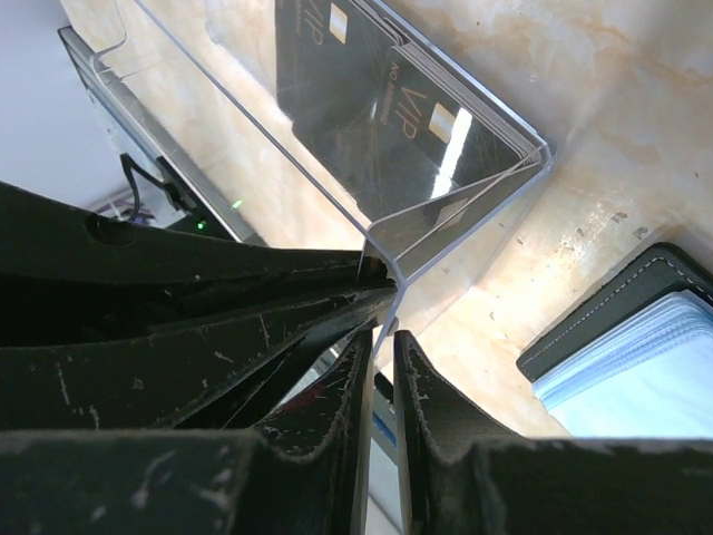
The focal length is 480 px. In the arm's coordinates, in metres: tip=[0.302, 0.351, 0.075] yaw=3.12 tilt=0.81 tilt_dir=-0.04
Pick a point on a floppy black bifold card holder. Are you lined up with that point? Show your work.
Floppy black bifold card holder: at (663, 272)
Spot straight below the gripper: (487, 255)
Gap right in the picture ≈ 0.051 m
Gap up in the picture ≈ 0.033 m (as if seen from straight overhead; perspective puts the point's pixel below the landing spot)
Picture right, in the arm's axes = (cos(yaw), sin(yaw)) = (cos(3.12), sin(3.12)) = (-1.000, 0.022)
Picture up, in the arm's axes = (-sin(yaw), cos(yaw)) = (-0.022, -1.000)
Move = gap right × picture right + gap up × picture up = 0.051 × (-1.000, 0.022) + 0.033 × (-0.022, -1.000) = (-0.052, -0.032) m
Goal = tip + move = (0.302, 0.351) + (-0.052, -0.032) = (0.250, 0.319) m
Length of the move = √((-0.052)² + (-0.032)²) = 0.061 m
Lined up (within 0.02 m)? 0.061 ≥ 0.02, so no
